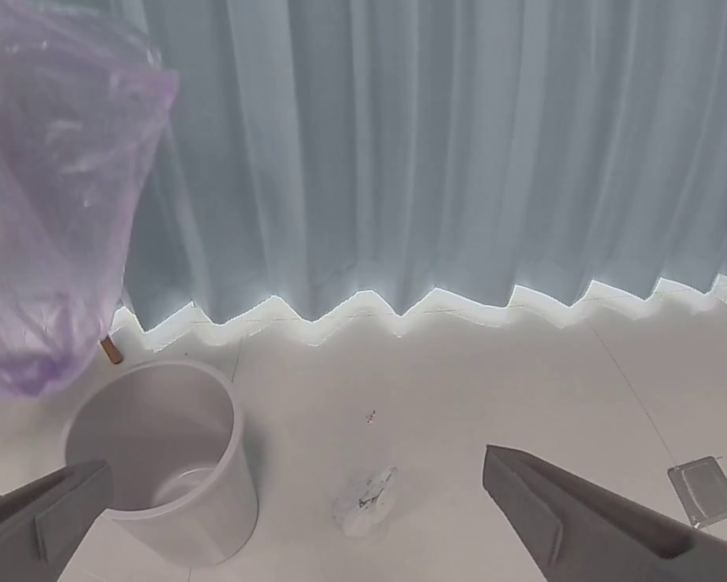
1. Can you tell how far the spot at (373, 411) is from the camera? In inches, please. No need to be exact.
I'd say 29 inches.
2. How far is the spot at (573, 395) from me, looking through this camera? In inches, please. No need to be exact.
30 inches or so.
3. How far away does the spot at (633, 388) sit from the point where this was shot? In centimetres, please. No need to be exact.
Roughly 76 centimetres from the viewpoint.
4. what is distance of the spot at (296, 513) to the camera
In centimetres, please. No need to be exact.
The camera is 57 centimetres from the spot at (296, 513).
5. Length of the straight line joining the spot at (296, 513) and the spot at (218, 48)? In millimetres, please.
Just about 757 millimetres.
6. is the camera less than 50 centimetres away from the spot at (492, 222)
no
